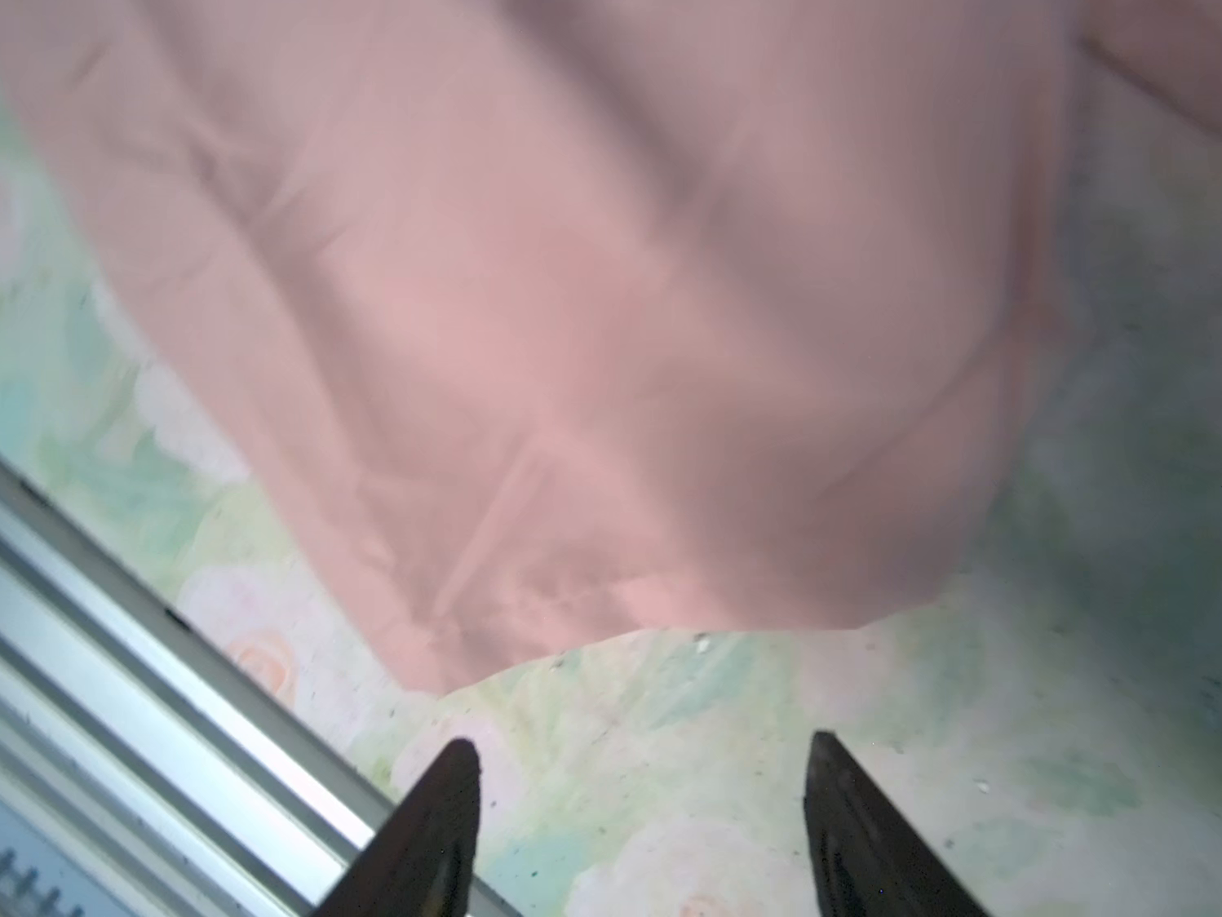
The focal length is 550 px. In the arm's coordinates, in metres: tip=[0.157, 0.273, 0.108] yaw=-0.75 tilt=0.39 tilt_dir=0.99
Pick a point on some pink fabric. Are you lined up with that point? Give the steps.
Pink fabric: pixel (573, 238)
Spot straight below the gripper: (644, 576)
Error right in the picture ~ -0.023 m
Error up in the picture ~ 0.106 m
Picture right, in the arm's axes = (cos(yaw), sin(yaw)) = (cos(-0.75), sin(-0.75)) = (0.732, -0.682)
Picture up, in the arm's axes = (-sin(yaw), cos(yaw)) = (0.682, 0.732)
Move = error right * picture right + error up * picture up = -0.023 * (0.732, -0.682) + 0.106 * (0.682, 0.732) = (0.055, 0.093) m
Target = tip + move = (0.157, 0.273) + (0.055, 0.093) = (0.212, 0.366) m
Length of the move = sqrt(0.055**2 + 0.093**2) = 0.108 m
Lined up (within 0.02 m)? 0.108 >= 0.02, so no
